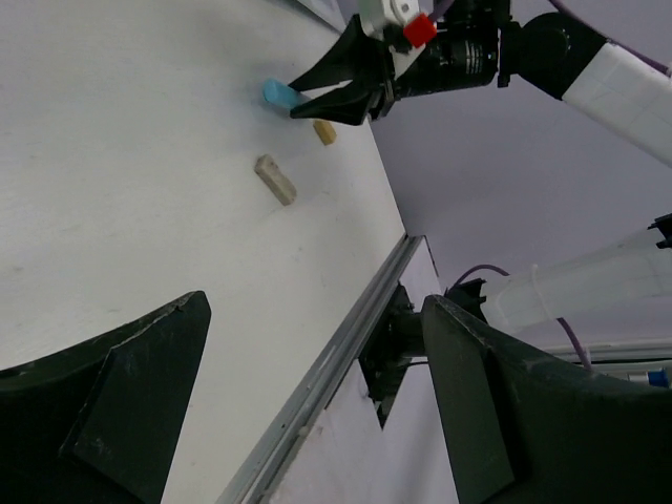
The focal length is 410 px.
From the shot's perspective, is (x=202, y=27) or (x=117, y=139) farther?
(x=202, y=27)

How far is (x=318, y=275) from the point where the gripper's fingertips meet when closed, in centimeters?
31.5

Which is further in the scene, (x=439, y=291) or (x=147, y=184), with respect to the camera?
(x=439, y=291)

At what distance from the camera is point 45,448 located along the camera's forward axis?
67 millimetres

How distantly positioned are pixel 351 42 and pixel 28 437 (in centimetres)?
38.6

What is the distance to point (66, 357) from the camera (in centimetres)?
8.8

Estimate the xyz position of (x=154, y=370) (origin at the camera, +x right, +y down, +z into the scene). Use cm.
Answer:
(-4.5, 3.0, 10.7)

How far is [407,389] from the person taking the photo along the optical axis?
2.060 ft

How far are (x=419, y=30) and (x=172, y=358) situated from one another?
29.5cm

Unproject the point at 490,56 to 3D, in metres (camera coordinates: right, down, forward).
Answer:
(0.155, -0.190, 0.388)

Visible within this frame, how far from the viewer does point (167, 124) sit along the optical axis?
0.32 metres

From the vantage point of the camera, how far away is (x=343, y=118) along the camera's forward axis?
44.1 cm

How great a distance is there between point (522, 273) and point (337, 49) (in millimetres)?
329

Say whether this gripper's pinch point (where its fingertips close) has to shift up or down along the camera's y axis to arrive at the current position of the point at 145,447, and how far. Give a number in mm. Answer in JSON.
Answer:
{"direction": "down", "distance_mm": 31}

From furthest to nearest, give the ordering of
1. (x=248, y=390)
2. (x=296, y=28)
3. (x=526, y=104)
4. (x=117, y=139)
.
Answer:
(x=526, y=104) → (x=296, y=28) → (x=248, y=390) → (x=117, y=139)

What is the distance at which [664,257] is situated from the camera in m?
0.39

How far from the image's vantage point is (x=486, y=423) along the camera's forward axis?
3.46 inches

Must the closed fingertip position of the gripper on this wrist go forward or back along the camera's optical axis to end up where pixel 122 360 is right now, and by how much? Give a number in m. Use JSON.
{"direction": "back", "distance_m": 0.059}

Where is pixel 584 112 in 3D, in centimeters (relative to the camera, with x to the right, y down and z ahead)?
(23.9, -13.3, 38.0)

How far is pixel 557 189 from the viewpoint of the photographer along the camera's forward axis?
27.20 inches

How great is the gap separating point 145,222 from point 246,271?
0.10 meters

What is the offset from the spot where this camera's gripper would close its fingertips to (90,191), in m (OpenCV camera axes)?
(-0.141, -0.056, 0.103)

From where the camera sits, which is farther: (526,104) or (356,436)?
(526,104)

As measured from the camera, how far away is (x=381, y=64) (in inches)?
14.28

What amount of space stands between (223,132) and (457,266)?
591 mm

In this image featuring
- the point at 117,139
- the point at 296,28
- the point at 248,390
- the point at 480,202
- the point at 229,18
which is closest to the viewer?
the point at 117,139

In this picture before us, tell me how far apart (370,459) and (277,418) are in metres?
0.18
